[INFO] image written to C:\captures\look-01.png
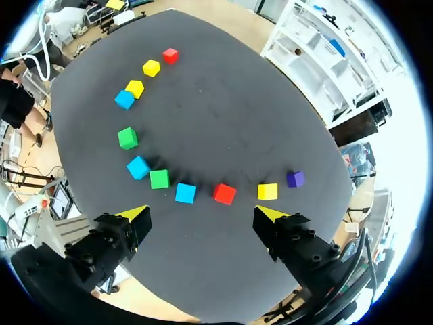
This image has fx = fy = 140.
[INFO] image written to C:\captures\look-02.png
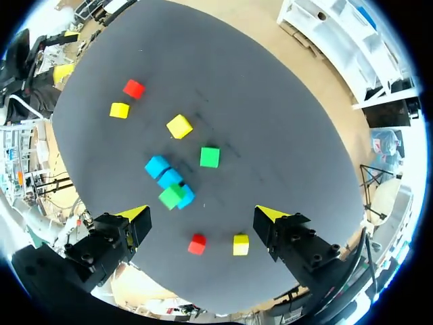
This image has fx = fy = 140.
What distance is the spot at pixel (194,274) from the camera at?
301 millimetres.
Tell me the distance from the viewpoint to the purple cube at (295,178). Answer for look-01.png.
264 millimetres.
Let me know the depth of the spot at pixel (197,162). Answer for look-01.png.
275 millimetres.
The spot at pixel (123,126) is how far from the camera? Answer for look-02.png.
286 millimetres.
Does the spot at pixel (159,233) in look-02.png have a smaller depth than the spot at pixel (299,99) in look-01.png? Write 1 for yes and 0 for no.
1
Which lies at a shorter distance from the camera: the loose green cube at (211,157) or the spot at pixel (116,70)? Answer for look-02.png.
The loose green cube at (211,157).
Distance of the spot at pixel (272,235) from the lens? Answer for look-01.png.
73 millimetres.
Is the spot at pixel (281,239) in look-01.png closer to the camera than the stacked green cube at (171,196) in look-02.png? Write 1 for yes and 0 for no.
1
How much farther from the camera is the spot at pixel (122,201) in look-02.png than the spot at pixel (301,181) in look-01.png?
42 millimetres.
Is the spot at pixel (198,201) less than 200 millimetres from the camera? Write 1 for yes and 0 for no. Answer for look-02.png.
0
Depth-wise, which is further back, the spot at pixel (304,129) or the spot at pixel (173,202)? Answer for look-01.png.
The spot at pixel (304,129).
